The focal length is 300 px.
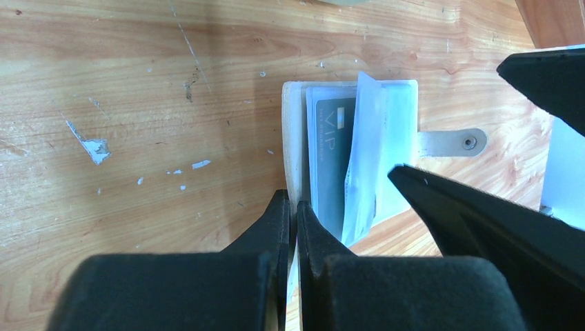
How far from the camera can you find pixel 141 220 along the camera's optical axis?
0.416ft

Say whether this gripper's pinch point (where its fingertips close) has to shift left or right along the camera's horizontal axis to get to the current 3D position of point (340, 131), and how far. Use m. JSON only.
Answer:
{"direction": "right", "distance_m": 0.021}

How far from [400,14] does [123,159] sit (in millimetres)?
196

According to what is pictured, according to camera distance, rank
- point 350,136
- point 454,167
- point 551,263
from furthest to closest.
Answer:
point 454,167 > point 350,136 > point 551,263

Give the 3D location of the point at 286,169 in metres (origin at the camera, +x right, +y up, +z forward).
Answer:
(-0.005, 0.000, 0.124)

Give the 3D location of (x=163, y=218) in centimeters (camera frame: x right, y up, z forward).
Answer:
(-6.0, -2.2, 13.2)

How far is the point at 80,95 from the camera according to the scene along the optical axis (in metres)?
0.107

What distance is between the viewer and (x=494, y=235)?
0.316ft

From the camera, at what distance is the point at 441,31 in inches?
9.43

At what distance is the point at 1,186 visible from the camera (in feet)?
0.323

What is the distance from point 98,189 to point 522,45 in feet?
1.451

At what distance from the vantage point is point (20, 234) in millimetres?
103

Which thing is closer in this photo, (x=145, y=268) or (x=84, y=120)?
(x=145, y=268)

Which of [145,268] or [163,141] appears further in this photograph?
[163,141]

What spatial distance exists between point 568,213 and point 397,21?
1.958ft

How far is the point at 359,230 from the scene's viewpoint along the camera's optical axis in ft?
0.558

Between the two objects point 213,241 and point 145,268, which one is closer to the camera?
point 145,268

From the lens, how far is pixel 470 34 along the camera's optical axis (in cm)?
26.9

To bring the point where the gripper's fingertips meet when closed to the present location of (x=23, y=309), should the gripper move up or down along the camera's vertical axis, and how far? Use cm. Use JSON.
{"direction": "down", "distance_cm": 3.3}

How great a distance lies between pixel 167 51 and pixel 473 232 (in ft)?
0.451

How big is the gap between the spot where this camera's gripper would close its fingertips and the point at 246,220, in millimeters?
30

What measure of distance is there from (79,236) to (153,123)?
2.06 inches

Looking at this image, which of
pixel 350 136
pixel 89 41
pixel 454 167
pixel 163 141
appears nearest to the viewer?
pixel 89 41

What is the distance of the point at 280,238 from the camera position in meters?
0.094

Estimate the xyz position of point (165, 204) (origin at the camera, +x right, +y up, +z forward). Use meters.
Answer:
(-0.059, -0.016, 0.132)

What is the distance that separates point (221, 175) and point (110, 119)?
52 millimetres

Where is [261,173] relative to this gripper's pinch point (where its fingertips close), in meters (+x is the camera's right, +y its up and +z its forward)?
(-0.019, 0.016, 0.010)
